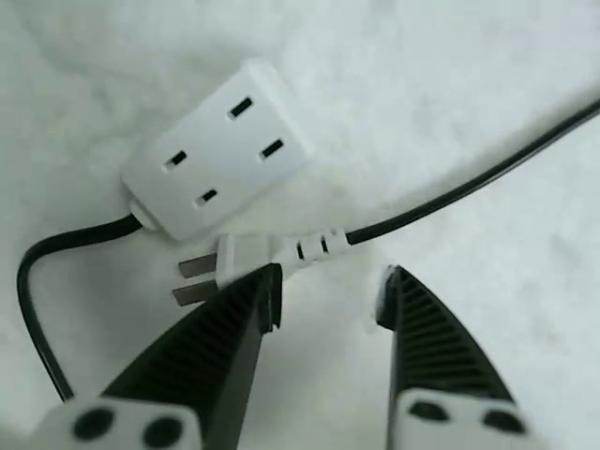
How far back from the table near (469,75) is pixel (545,307) along the optical axis? -> 0.9 inches
I need the actual distance from pixel (545,307) to the table near (469,75), not the on-screen one. -> 3.0 inches
What's the range from the camera to pixel (332,253)? -> 5.3 inches
What is the depth value of the plug near (252,255)? -> 5.3 inches
Quick sanity check: pixel (280,88) more than 3 inches out from the camera? -> yes
Is the camera more than 2 inches away from the outlet block near (217,152)? -> yes
How far do you reckon the outlet block near (217,152) is from pixel (294,234)? -> 1.4 inches
